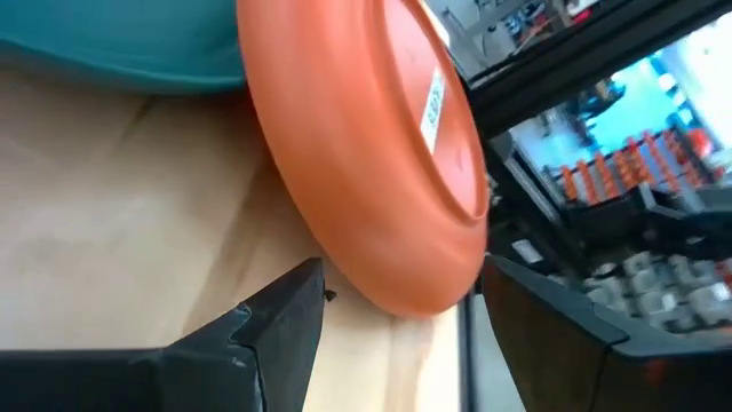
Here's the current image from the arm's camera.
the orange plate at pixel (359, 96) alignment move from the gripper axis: Left: 1.3 cm, up: 4.9 cm.
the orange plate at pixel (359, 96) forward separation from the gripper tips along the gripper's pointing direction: 2.1 cm.
